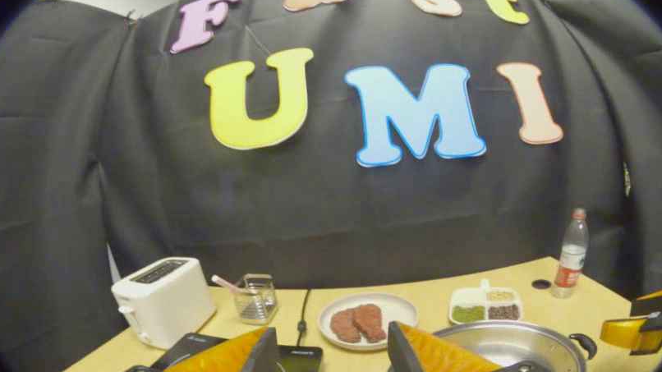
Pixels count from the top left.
Which of the two, the white toaster near 163,301 or the pot near 515,351, is further from the camera?
1: the white toaster
2: the pot
1
Along the viewing direction, how far away is the spot at pixel 120,180?
1: 345 mm
2: 1668 mm
3: 758 mm
3
What is the distance between the camera and the spot at pixel 504,256?
1: 686 mm
2: 1346 mm
3: 2640 mm
1
Tell me the distance between the camera and the spot at pixel 315,111.
1: 198 mm
2: 303 mm
3: 466 mm
4: 714 mm
4
Camera distance of the spot at pixel 454,351?
1: 28 mm
2: 65 mm
3: 98 mm
4: 42 mm
3
How far apart are the pot near 515,351 and the white toaster near 163,301 in real space, point to point?
1: 669 mm
2: 1297 mm
1
